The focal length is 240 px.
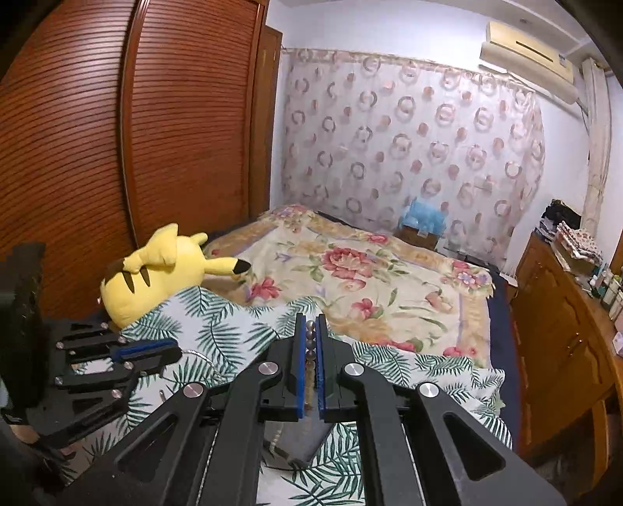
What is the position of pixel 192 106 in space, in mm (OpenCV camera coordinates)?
(-517, -678, 787)

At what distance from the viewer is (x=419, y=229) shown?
5.703 feet

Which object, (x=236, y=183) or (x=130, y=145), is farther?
(x=236, y=183)

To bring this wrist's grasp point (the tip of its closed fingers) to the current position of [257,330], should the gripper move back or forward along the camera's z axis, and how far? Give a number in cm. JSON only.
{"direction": "forward", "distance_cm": 26.6}

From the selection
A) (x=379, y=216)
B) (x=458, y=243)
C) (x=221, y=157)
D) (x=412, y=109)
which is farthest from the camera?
(x=379, y=216)

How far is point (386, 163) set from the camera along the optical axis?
1.787m

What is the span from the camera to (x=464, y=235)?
1.677m

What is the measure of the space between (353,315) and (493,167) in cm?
163.7

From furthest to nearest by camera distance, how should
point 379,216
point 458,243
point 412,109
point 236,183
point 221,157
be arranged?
point 379,216
point 458,243
point 412,109
point 236,183
point 221,157

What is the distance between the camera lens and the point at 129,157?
637mm

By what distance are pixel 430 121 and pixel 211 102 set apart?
5.074ft

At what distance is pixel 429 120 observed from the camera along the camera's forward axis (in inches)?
57.20

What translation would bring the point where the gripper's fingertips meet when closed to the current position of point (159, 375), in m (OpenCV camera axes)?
(-0.236, 0.139, 0.160)

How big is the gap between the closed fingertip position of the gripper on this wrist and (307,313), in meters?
0.612

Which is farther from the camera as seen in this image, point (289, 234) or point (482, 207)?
point (482, 207)

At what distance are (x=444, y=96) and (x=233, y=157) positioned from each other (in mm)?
1613

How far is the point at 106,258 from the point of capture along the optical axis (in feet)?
2.326

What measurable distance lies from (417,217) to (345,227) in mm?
764

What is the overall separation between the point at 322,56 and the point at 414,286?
6.694 ft

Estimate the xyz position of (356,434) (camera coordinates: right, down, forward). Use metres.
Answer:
(0.060, 0.226, 0.252)

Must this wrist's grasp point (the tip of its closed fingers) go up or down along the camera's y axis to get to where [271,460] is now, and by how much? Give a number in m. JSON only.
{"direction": "down", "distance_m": 0.204}

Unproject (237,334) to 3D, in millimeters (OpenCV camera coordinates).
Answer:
(-125, 122, 384)

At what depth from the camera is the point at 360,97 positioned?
1.605 m

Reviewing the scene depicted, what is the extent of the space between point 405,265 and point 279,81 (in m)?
2.020

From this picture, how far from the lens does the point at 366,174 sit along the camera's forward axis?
6.237ft

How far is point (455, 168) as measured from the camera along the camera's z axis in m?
1.528

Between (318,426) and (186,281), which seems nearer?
(318,426)
